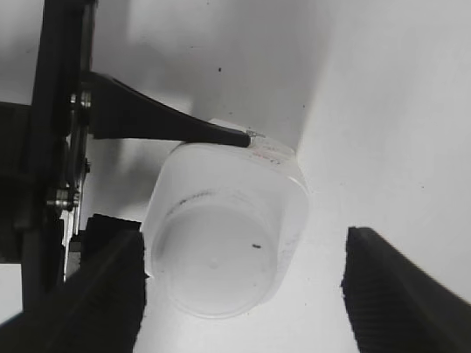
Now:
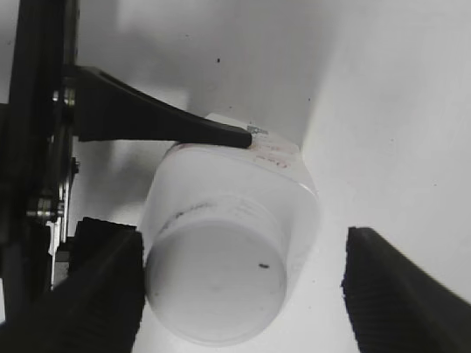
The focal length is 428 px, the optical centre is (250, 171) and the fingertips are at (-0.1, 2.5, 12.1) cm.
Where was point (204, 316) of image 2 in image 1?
[203, 291]
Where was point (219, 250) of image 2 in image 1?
[217, 232]
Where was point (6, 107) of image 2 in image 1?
[29, 108]
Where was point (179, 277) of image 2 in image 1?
[182, 255]
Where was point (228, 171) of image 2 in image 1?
[227, 165]
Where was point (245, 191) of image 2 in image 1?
[241, 183]
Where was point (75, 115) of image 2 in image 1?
[91, 116]
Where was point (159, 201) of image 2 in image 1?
[165, 191]
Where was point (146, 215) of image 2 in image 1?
[152, 206]
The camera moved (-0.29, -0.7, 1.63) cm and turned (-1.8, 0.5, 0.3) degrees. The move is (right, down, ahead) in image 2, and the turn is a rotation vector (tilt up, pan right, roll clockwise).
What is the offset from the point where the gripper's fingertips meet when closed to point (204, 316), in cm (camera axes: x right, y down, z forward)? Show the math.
Same point in image 1: (203, 291)
Lens distortion: small
Without the rotation = (203, 291) rotated by (1.8, -0.5, -0.3) degrees = (200, 277)
Shift in y = 277 - 316 = -39 px
Pixels from centre = 277 - 171 = 106 px
Depth = (focal length · move down - pixels from centre · move ahead) / shift = (428 · (-0.7) - 106 · 1.63) / (-39) = (-299.6 - 172.78) / (-39) = -472.38 / (-39) = 12.1 cm
Right of the camera = (x - centre x) · depth / focal length = (204 - 250) · 12.1 / 428 = -1.3 cm
Down from the camera = (y - centre y) · depth / focal length = (316 - 171) · 12.1 / 428 = 4.1 cm
Offset = (right, down, depth) - fingertips = (-1.3, 4.1, 12.1) - (-0.1, 2.5, 12.1) = (-1.2, 1.6, 0.0) cm
Would closing now pinch that exact spot? maybe
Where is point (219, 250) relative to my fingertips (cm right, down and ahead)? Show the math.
Same point in image 1: (217, 232)
Lens distortion: small
Without the rotation = (217, 232) rotated by (1.8, -0.5, -0.3) degrees = (214, 219)
Shift in y = 219 - 250 = -31 px
Pixels from centre = 219 - 171 = 48 px
Depth = (focal length · move down - pixels from centre · move ahead) / shift = (428 · (-0.7) - 48 · 1.63) / (-31) = (-299.6 - 78.24) / (-31) = -377.84 / (-31) = 12.2 cm
Right of the camera = (x - centre x) · depth / focal length = (219 - 250) · 12.2 / 428 = -0.9 cm
Down from the camera = (y - centre y) · depth / focal length = (250 - 171) · 12.2 / 428 = 2.3 cm
Offset = (right, down, depth) - fingertips = (-0.9, 2.3, 12.2) - (-0.1, 2.5, 12.1) = (-0.8, -0.2, 0.1) cm
Would closing now pinch that exact spot? yes
